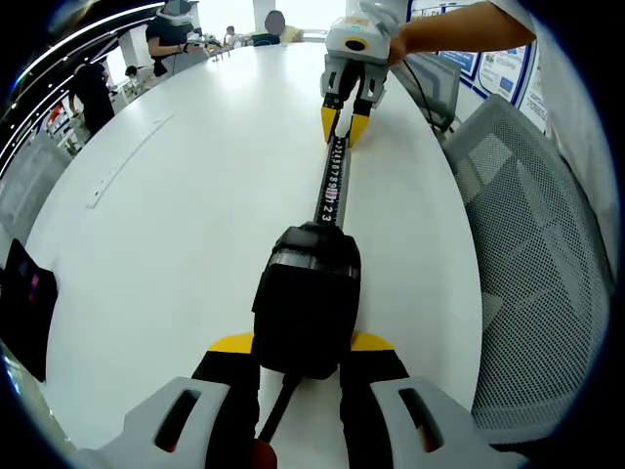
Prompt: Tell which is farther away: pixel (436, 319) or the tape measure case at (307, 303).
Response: Pixel (436, 319)

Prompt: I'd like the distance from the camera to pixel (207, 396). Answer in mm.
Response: About 49 mm

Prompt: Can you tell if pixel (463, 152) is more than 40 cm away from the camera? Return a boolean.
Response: False

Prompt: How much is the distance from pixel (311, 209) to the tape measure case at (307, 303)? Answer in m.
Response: About 0.15 m

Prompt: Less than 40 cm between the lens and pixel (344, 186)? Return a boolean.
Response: True

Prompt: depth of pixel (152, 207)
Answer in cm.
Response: About 22 cm

